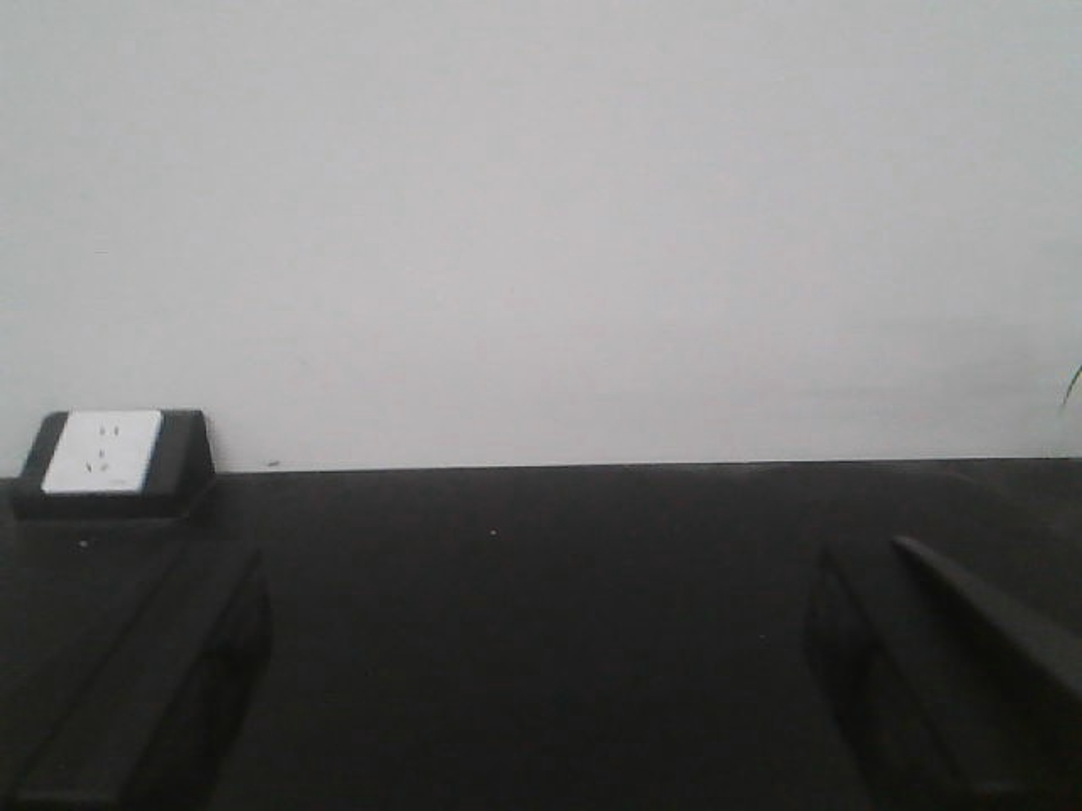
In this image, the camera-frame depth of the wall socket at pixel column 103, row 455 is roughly 76.6 centimetres.
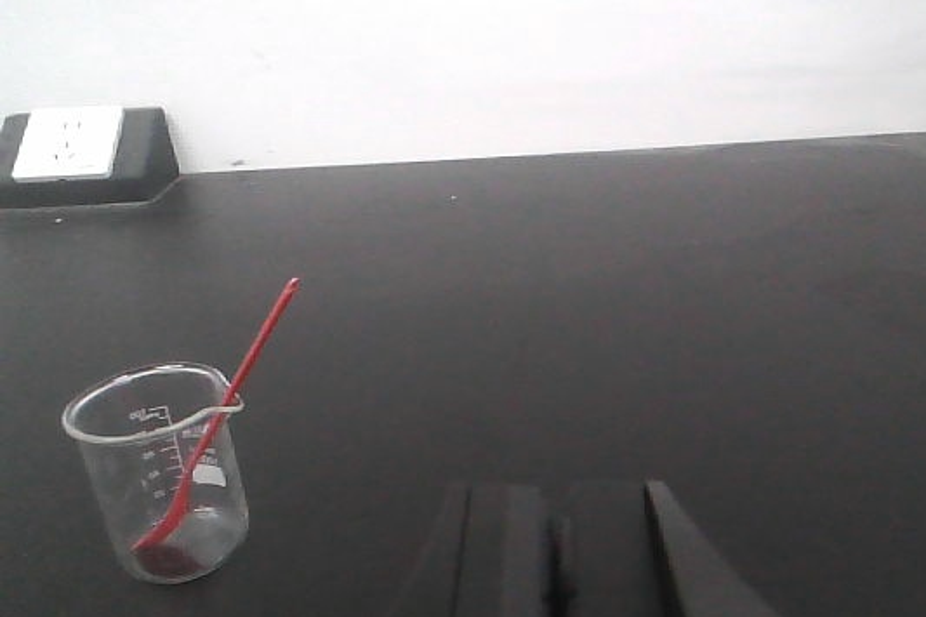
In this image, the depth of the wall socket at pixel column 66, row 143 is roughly 80.7 centimetres.
